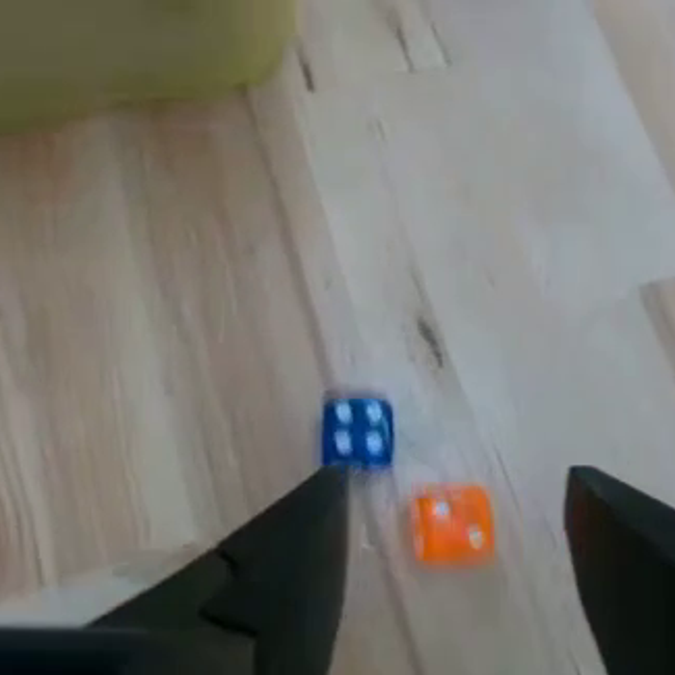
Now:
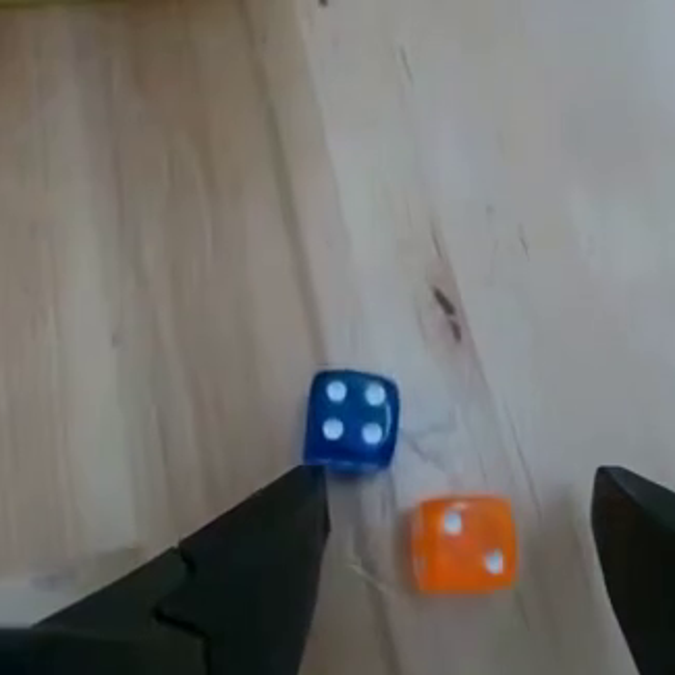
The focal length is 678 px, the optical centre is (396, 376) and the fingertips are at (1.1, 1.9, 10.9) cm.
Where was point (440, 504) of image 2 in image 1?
[432, 495]
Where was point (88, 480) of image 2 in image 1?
[152, 494]
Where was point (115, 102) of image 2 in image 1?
[148, 185]
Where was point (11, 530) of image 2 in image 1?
[96, 537]
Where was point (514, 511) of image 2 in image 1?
[491, 496]
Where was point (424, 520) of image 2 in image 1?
[420, 508]
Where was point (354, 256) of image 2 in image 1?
[350, 298]
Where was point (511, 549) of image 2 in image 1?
[490, 526]
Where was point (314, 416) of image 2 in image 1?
[327, 432]
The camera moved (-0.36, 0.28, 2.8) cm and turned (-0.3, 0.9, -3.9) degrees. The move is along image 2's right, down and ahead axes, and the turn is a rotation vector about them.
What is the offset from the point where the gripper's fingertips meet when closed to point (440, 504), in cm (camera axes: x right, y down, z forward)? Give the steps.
Match in image 1: (432, 495)
Lens distortion: small
With the camera's turn undone = (432, 495) rotated by (0.3, -0.9, 3.9) degrees = (413, 493)
Parallax in x = 413 - 440 = -27 px
Pixels from centre = 413 - 396 = 17 px
Depth = (focal length * move right - pixels from centre * move ahead) / parallax = (678 * (-0.36) - 17 * 2.8) / (-27) = (-244.08 - 47.6) / (-27) = -291.68 / (-27) = 10.8 cm
Right of the camera = (x - centre x) * depth / focal length = (440 - 396) * 10.8 / 678 = 0.7 cm
Down from the camera = (y - centre y) * depth / focal length = (504 - 376) * 10.8 / 678 = 2.0 cm
Offset = (right, down, depth) - fingertips = (0.7, 2.0, 10.8) - (1.1, 1.9, 10.9) = (-0.4, 0.1, -0.1) cm
Between the fingers? yes
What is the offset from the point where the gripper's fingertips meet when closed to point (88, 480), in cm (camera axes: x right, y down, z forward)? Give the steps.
Match in image 1: (152, 494)
Lens distortion: small
With the camera's turn undone = (152, 494) rotated by (0.3, -0.9, 3.9) degrees = (133, 474)
Parallax in x = 133 - 88 = 45 px
Pixels from centre = 133 - 396 = -263 px
Depth = (focal length * move right - pixels from centre * move ahead) / parallax = (678 * (-0.36) - (-263) * 2.8) / 45 = (-244.08 - (-736.4)) / 45 = 492.32 / 45 = 10.9 cm
Right of the camera = (x - centre x) * depth / focal length = (88 - 396) * 10.9 / 678 = -5.0 cm
Down from the camera = (y - centre y) * depth / focal length = (480 - 376) * 10.9 / 678 = 1.7 cm
Offset = (right, down, depth) - fingertips = (-5.0, 1.7, 10.9) - (1.1, 1.9, 10.9) = (-6.1, -0.2, 0.0) cm
Between the fingers? no
